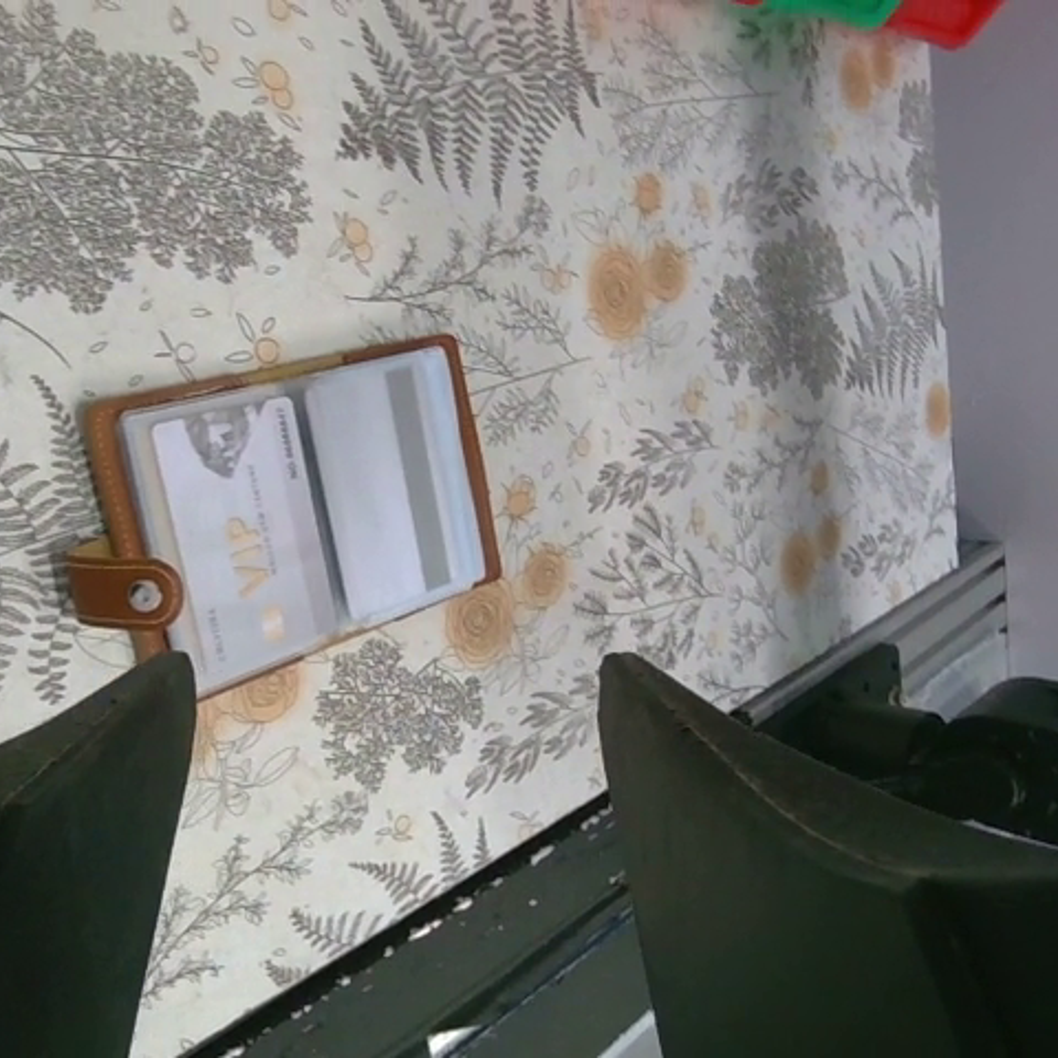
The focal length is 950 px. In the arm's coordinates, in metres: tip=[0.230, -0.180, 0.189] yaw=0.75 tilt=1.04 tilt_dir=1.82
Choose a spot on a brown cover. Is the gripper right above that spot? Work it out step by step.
Brown cover: at (95, 611)
Where the gripper would land: (33, 589)
Error right in the image ~ 0.012 m
Error up in the image ~ -0.006 m
Image right, in the arm's axes = (cos(yaw), sin(yaw)) = (cos(0.75), sin(0.75)) = (0.732, 0.682)
Image up, in the arm's axes = (-sin(yaw), cos(yaw)) = (-0.682, 0.732)
Move = error right * image right + error up * image up = 0.012 * (0.732, 0.682) + (-0.006) * (-0.682, 0.732) = (0.013, 0.004) m
Target = tip + move = (0.230, -0.180) + (0.013, 0.004) = (0.243, -0.176) m
Length of the move = sqrt(0.013**2 + 0.004**2) = 0.014 m
Lined up (within 0.02 m)? 0.014 < 0.02, so yes
